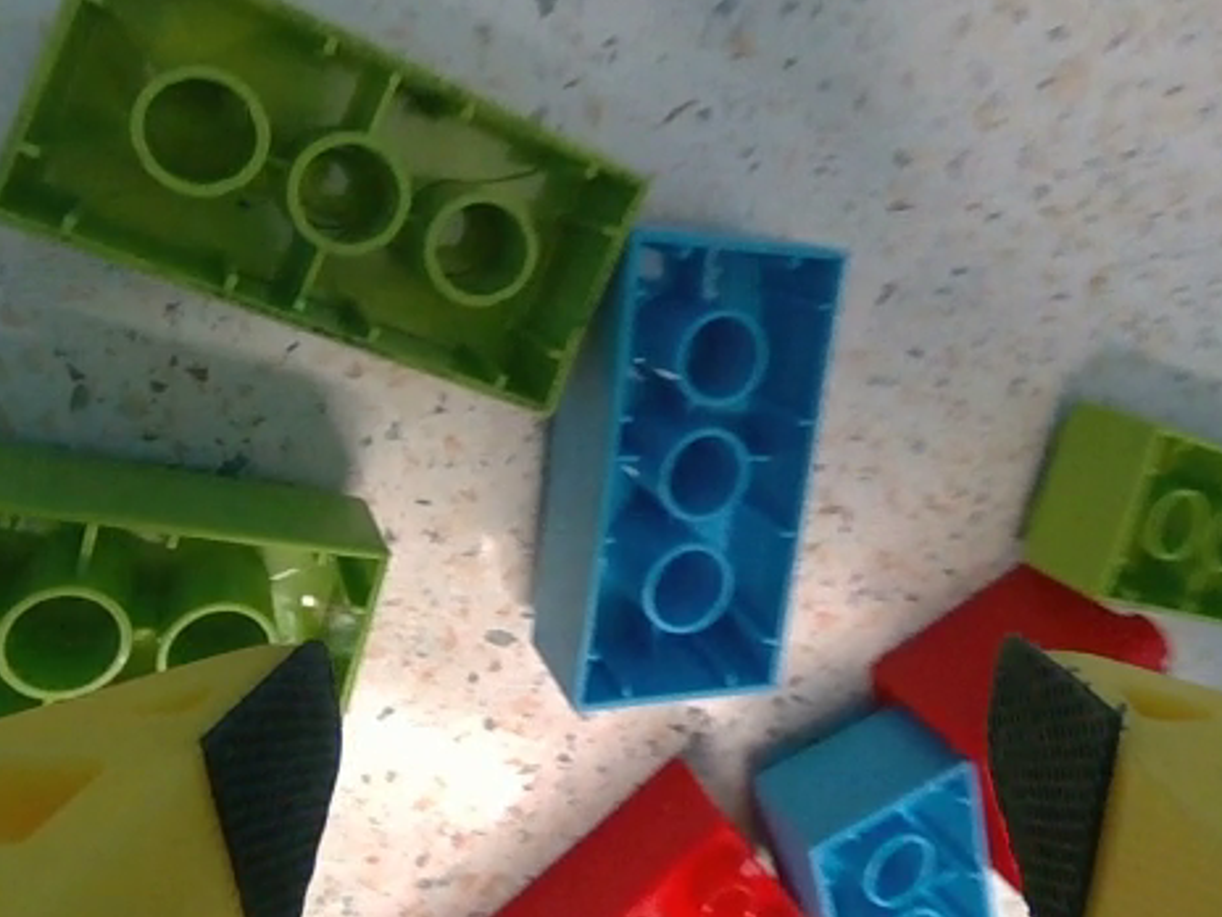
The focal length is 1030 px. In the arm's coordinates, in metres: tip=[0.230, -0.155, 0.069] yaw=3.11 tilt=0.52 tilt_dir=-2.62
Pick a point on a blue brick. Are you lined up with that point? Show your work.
Blue brick: pixel (683, 430)
Spot straight below the gripper: (481, 484)
Offset right in the image ≈ 0.022 m
Offset up in the image ≈ 0.011 m
Image right, in the arm's axes = (cos(yaw), sin(yaw)) = (cos(3.11), sin(3.11)) = (-1.000, 0.032)
Image up, in the arm's axes = (-sin(yaw), cos(yaw)) = (-0.032, -1.000)
Move = offset right * image right + offset up * image up = 0.022 * (-1.000, 0.032) + 0.011 * (-0.032, -1.000) = (-0.022, -0.010) m
New position = tip + move = (0.230, -0.155) + (-0.022, -0.010) = (0.208, -0.165) m
Length of the move = sqrt((-0.022)^2 + (-0.010)^2) = 0.024 m
Lined up (within 0.02 m)? 0.024 >= 0.02, so no
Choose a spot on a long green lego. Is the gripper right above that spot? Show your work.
Long green lego: pixel (209, 135)
Spot straight below the gripper: (481, 484)
Offset right in the image ≈ -0.033 m
Offset up in the image ≈ 0.050 m
Image right, in the arm's axes = (cos(yaw), sin(yaw)) = (cos(3.11), sin(3.11)) = (-1.000, 0.032)
Image up, in the arm's axes = (-sin(yaw), cos(yaw)) = (-0.032, -1.000)
Move = offset right * image right + offset up * image up = -0.033 * (-1.000, 0.032) + 0.050 * (-0.032, -1.000) = (0.031, -0.051) m
New position = tip + move = (0.230, -0.155) + (0.031, -0.051) = (0.261, -0.206) m
Length of the move = sqrt(0.031^2 + (-0.051)^2) = 0.060 m
Lined up (within 0.02 m)? 0.060 >= 0.02, so no
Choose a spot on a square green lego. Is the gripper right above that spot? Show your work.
Square green lego: pixel (1152, 517)
Spot straight below the gripper: (481, 484)
Offset right in the image ≈ 0.112 m
Offset up in the image ≈ -0.016 m
Image right, in the arm's axes = (cos(yaw), sin(yaw)) = (cos(3.11), sin(3.11)) = (-1.000, 0.032)
Image up, in the arm's axes = (-sin(yaw), cos(yaw)) = (-0.032, -1.000)
Move = offset right * image right + offset up * image up = 0.112 * (-1.000, 0.032) + (-0.016) * (-0.032, -1.000) = (-0.111, 0.020) m
New position = tip + move = (0.230, -0.155) + (-0.111, 0.020) = (0.119, -0.135) m
Length of the move = sqrt((-0.111)^2 + 0.020^2) = 0.113 m
Lined up (within 0.02 m)? 0.113 >= 0.02, so no
